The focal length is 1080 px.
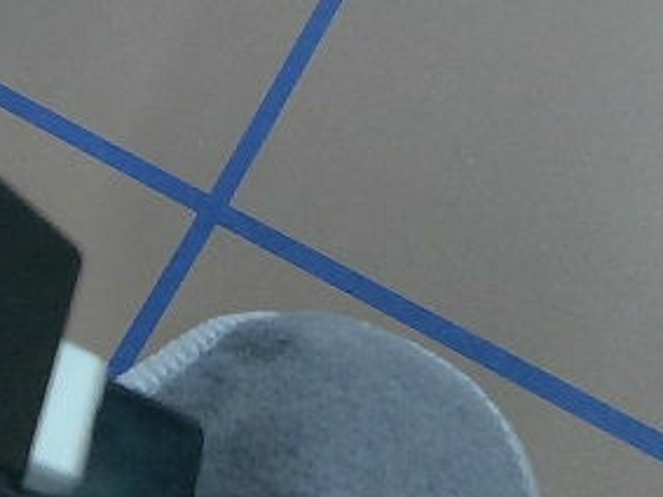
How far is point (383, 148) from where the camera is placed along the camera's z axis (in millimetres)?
489

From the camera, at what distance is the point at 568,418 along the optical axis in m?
0.46

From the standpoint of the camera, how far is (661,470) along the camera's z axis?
0.45m

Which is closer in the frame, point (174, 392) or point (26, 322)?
point (26, 322)

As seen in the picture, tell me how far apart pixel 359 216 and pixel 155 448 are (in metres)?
0.33

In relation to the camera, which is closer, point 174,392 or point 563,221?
point 174,392

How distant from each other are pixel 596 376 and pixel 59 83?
10.77 inches

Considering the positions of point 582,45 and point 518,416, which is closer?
point 518,416

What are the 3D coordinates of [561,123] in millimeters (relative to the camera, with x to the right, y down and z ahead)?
(100, -55, 486)

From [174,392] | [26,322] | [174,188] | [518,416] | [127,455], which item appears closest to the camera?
[26,322]

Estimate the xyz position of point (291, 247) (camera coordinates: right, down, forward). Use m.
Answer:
(-0.018, -0.001, 0.480)

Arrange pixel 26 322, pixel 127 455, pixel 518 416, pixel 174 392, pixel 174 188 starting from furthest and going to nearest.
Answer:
pixel 174 188
pixel 518 416
pixel 174 392
pixel 127 455
pixel 26 322

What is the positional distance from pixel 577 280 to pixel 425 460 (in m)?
0.28

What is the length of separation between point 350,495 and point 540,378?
0.29 m

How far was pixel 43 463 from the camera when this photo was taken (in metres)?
0.14

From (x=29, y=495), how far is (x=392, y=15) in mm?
394

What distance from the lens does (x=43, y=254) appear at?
0.450 feet

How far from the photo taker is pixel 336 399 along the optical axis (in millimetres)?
200

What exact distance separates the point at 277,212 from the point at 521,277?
107 mm

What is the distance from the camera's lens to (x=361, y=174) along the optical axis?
1.595 ft

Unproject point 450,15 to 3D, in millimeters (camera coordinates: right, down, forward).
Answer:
(55, -108, 502)

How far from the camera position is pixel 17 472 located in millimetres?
131

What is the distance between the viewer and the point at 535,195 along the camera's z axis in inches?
18.85
